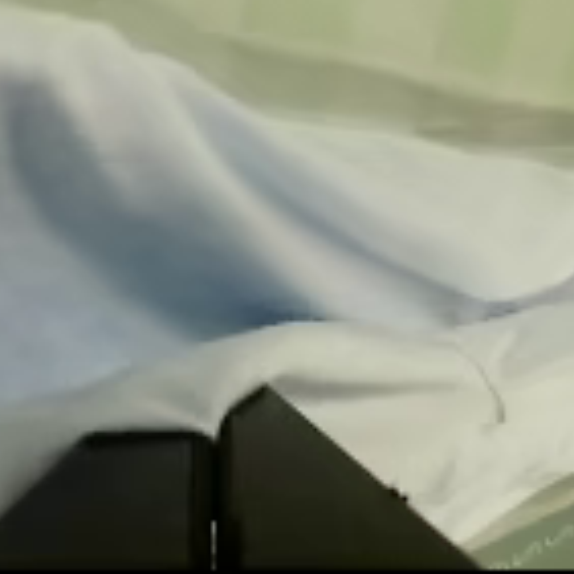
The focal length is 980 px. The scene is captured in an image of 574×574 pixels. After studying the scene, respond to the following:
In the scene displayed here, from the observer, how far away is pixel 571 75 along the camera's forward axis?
0.34 meters

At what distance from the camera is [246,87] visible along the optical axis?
0.23 metres

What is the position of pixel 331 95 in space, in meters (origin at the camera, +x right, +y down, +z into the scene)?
(0.012, -0.050, 0.257)

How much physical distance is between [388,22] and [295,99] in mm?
38

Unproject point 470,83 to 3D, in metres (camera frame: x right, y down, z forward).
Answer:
(0.056, -0.062, 0.299)

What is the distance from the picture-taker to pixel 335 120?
0.26 meters

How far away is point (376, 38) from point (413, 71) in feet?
0.07

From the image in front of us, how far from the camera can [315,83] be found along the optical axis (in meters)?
0.25

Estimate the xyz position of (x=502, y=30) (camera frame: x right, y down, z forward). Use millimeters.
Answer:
(66, -79, 302)

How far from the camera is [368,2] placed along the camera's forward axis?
10.02 inches

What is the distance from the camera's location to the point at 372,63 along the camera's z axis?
0.26m

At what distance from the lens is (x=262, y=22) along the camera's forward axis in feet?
0.76

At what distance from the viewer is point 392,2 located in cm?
26.1

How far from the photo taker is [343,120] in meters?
0.26

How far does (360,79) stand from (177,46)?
65 millimetres
